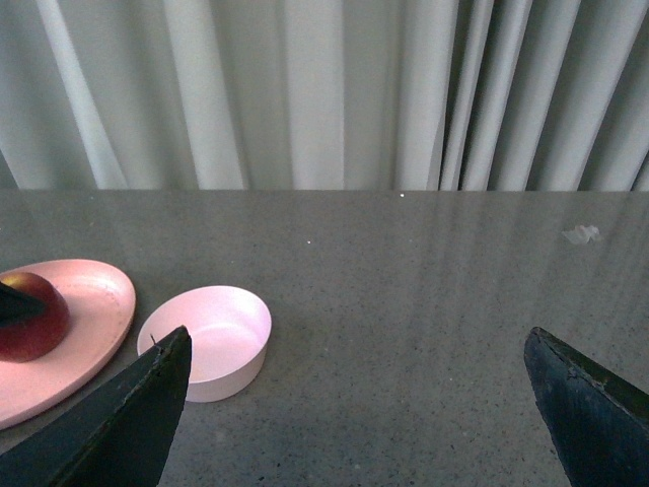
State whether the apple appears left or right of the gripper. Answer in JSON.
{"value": "left"}
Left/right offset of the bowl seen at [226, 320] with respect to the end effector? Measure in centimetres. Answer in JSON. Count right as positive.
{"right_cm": -11.4}
